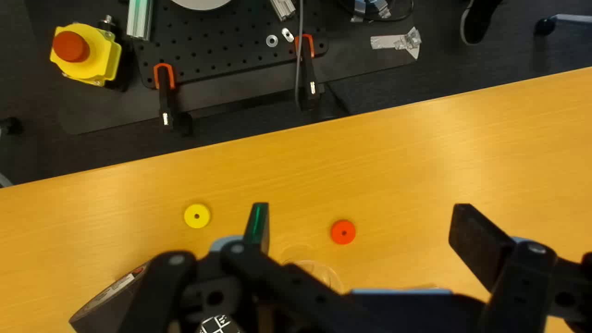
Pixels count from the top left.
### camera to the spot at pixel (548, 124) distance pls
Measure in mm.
It's roughly 521 mm from the lens.

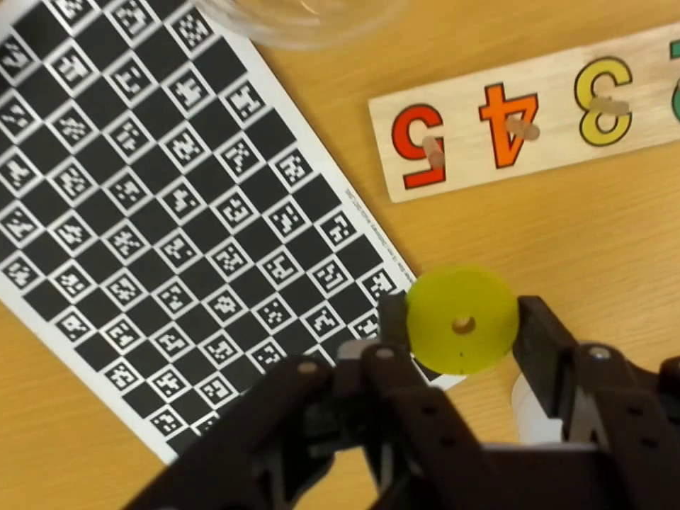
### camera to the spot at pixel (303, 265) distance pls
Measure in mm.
It's roughly 292 mm from the lens.

